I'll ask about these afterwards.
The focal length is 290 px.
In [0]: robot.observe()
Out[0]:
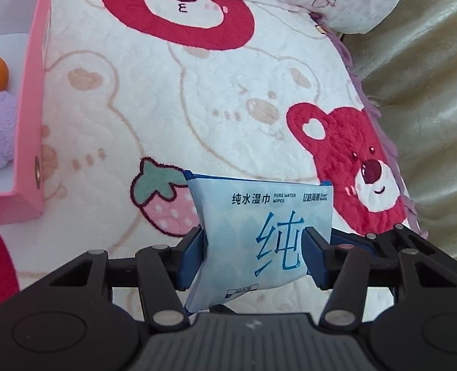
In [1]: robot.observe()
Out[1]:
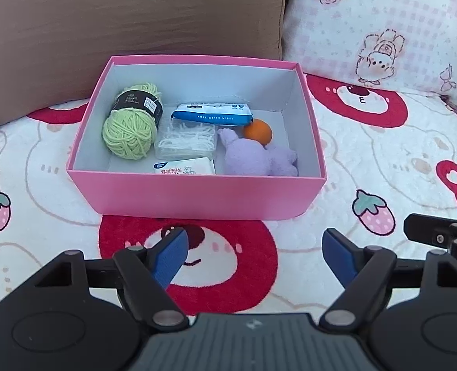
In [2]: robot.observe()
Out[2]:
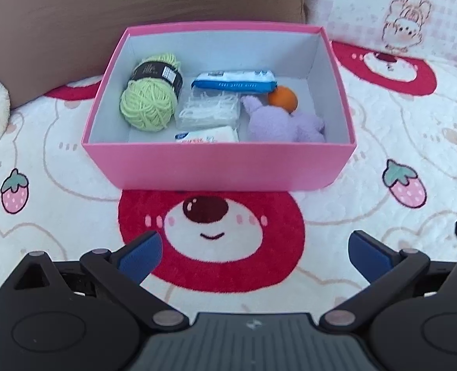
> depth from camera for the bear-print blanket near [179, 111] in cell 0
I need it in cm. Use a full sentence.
From the look of it, the bear-print blanket near [179, 111] in cell 0 is 29.5cm from the camera.
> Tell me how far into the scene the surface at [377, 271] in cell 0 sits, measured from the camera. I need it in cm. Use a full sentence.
The range from the camera to the surface at [377, 271] in cell 0 is 9.0cm.
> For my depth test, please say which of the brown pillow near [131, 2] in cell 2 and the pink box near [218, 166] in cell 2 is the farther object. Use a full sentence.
Of the brown pillow near [131, 2] in cell 2 and the pink box near [218, 166] in cell 2, the one farther from the camera is the brown pillow.
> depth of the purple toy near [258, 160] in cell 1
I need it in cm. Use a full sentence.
The purple toy near [258, 160] in cell 1 appears at a camera distance of 38.6cm.
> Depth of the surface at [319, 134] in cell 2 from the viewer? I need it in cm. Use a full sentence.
The depth of the surface at [319, 134] in cell 2 is 36.2cm.
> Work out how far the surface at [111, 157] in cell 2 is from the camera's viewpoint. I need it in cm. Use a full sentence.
The picture puts the surface at [111, 157] in cell 2 at a depth of 29.5cm.
